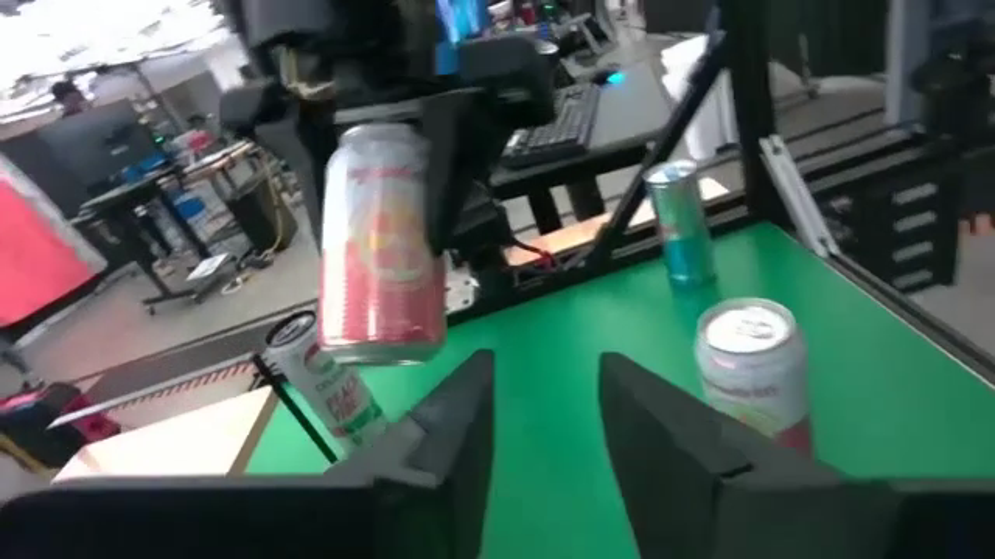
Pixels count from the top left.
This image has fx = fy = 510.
If a laser dot intended for the silver-topped can @ <751, 351> fell on the red can @ <381, 300>, would the dot be off to the left or right of where it should be?
=> left
Suppose a robot must pull the silver-topped can @ <751, 351>, not push it, so it lines up with the image centre. Which side of the silver-topped can @ <751, 351> should the gripper hold, right or left?
=> left
